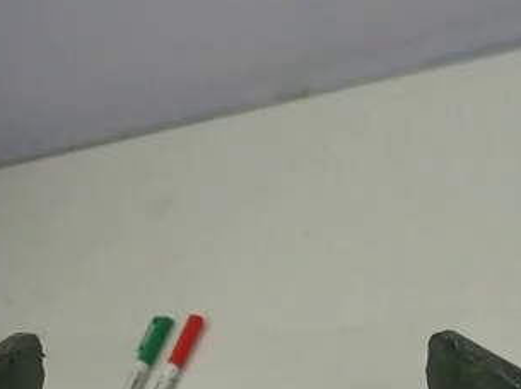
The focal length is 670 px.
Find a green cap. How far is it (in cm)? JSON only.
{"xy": [161, 326], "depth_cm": 51.1}
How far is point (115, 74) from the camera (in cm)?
71.3
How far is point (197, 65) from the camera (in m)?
0.676
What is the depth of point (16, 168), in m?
0.823
